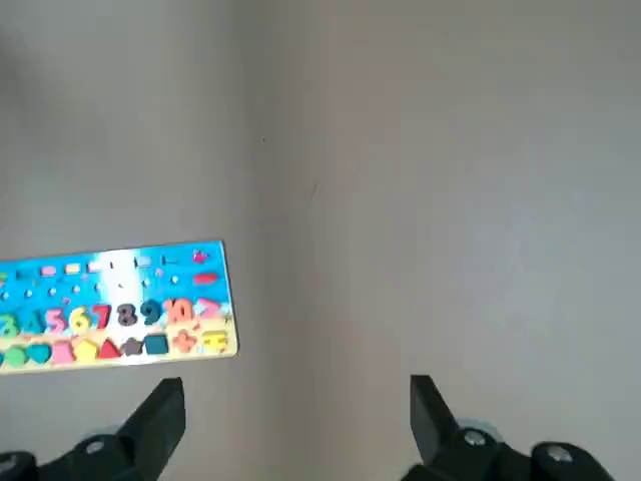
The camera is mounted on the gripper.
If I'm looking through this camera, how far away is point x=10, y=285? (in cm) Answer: Roughly 59.7 cm from the viewpoint.
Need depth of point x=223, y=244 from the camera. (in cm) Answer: Depth: 57.5 cm.
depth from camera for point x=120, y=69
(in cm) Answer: I'd say 54.1 cm.
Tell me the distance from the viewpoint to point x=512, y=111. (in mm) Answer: Close to 529 mm.
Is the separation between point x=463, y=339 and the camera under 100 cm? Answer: Yes.
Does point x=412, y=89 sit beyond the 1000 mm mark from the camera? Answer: No.
